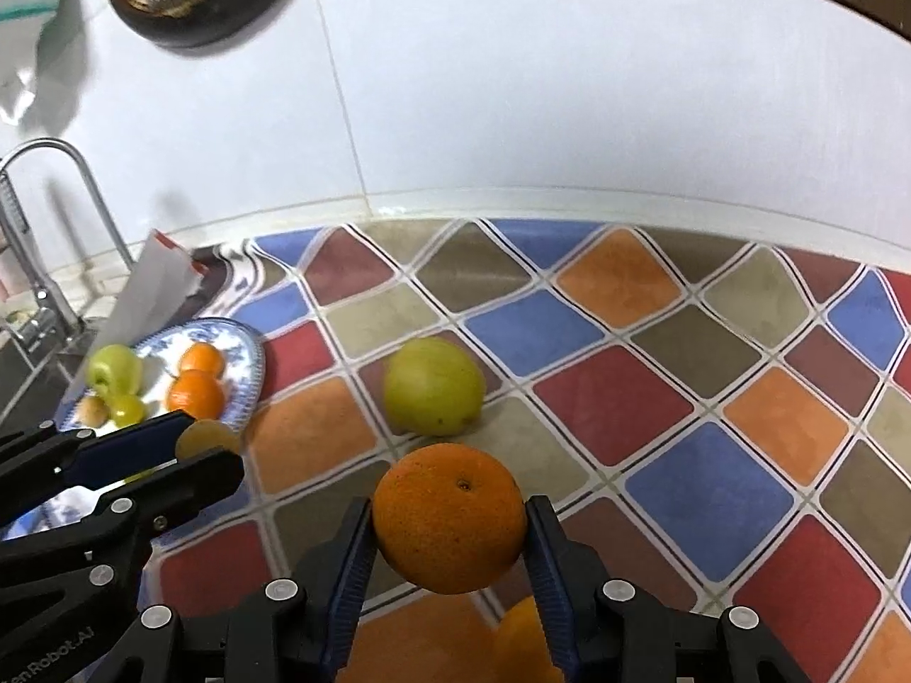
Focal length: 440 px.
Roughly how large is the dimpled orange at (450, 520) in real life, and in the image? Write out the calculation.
Actual span ≈ 4.0 cm
Endpoints: (430, 444), (469, 592)
Span in the image = √((469 - 430)² + (592 - 444)²) = 153 px
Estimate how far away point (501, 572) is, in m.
0.104
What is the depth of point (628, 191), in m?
0.280
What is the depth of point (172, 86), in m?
0.274
